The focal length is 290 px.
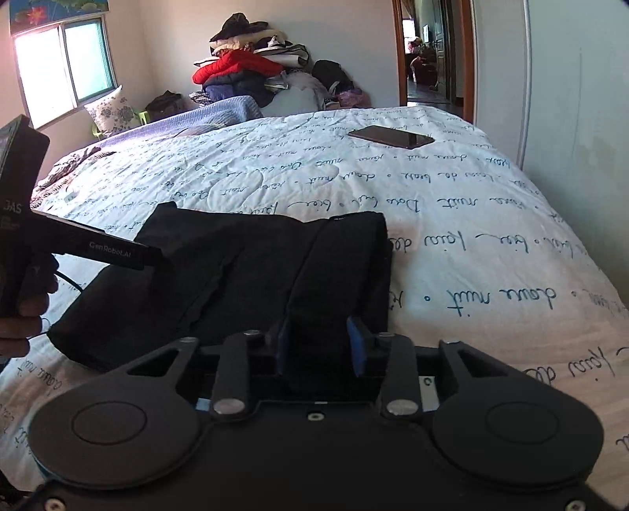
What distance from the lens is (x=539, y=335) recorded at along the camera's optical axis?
147 mm

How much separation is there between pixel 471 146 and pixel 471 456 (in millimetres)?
466

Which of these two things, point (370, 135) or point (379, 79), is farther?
point (379, 79)

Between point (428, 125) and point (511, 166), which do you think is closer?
point (511, 166)

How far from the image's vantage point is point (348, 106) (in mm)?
2181

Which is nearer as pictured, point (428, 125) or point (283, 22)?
point (428, 125)

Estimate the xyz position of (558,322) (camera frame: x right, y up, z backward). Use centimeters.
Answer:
(17.0, -4.7, -15.1)

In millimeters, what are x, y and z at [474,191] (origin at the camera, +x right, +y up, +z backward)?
(178, 72, -293)

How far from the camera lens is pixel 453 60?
3043 millimetres

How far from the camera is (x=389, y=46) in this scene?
203.9 cm

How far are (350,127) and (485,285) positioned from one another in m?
0.48

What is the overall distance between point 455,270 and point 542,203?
183 millimetres

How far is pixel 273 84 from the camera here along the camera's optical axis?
6.594 ft

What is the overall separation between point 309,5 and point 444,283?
2.81 m

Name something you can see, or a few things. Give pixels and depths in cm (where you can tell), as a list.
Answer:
- dark phone (390,136): 48.7 cm
- black pants (251,275)
- window (63,66)

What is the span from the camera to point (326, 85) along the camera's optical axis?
214.7cm

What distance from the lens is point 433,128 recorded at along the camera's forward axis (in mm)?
495

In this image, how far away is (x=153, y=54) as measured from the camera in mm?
2329
